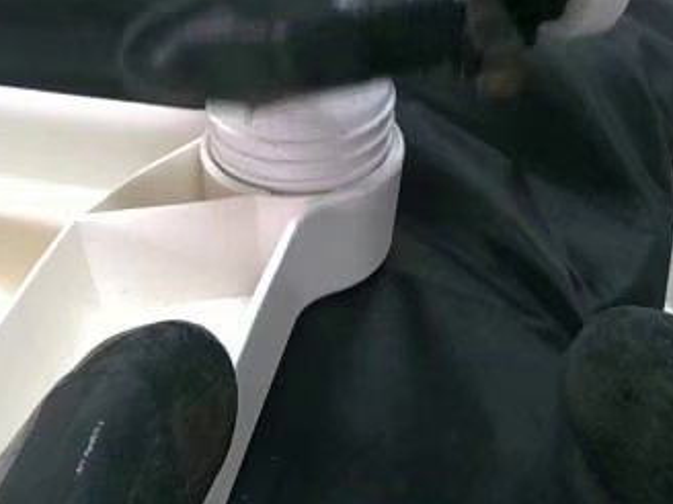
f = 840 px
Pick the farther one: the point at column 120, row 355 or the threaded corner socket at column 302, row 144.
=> threaded corner socket at column 302, row 144
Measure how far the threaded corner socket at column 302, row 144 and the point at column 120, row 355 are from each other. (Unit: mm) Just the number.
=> 137
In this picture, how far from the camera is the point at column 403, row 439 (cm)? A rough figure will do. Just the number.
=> 22
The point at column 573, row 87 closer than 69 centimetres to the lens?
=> Yes
